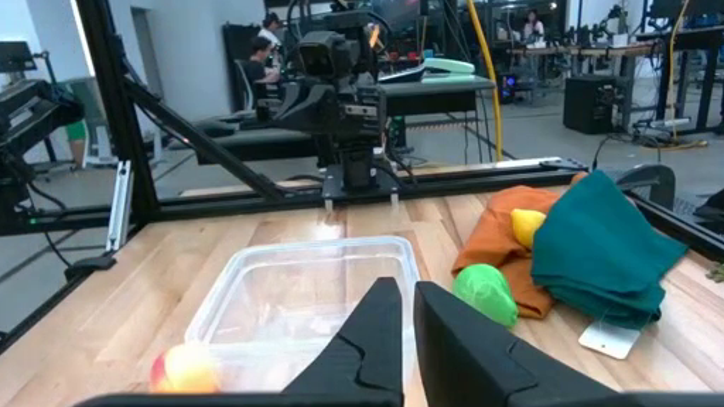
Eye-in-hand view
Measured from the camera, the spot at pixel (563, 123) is 5.38 m away.
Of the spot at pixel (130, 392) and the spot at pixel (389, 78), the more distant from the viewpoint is the spot at pixel (389, 78).
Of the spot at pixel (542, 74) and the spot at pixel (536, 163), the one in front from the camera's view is the spot at pixel (536, 163).
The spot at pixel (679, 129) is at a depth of 4.54 m.
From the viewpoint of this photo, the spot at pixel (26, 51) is 3.79 m away.
